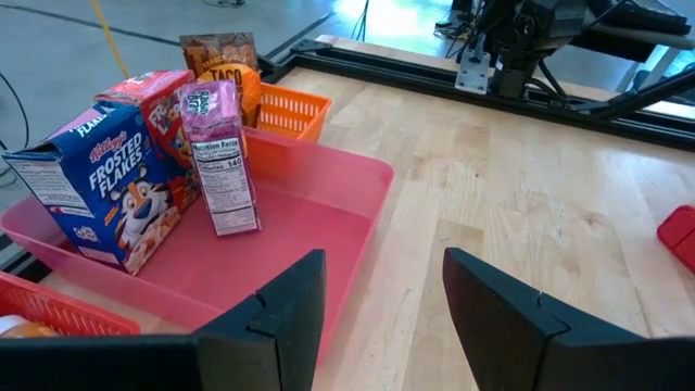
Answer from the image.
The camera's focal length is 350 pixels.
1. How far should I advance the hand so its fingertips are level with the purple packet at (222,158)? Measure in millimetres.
Still 161 mm.
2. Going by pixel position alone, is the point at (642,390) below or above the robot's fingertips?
The point at (642,390) appears below the robot's fingertips in the frame.
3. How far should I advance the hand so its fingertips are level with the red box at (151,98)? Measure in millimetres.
Still 186 mm.
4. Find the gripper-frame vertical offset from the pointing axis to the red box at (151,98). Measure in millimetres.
The up/down offset of the red box at (151,98) from the tool axis, in the end effector's frame, is 36 mm up.
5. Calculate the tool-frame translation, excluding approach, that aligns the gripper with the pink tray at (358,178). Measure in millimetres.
Shift 3 mm to the left and 44 mm down.
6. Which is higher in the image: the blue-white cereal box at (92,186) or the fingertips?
The blue-white cereal box at (92,186) is higher in the image.
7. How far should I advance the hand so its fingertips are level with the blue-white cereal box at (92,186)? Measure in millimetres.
Still 125 mm.
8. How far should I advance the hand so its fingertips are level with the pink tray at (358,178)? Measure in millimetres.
Still 237 mm.
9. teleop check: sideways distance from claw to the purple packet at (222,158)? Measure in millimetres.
About 107 mm to the left, I think.
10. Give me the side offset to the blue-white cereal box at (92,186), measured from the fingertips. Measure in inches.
Something like 7.2 in to the left.
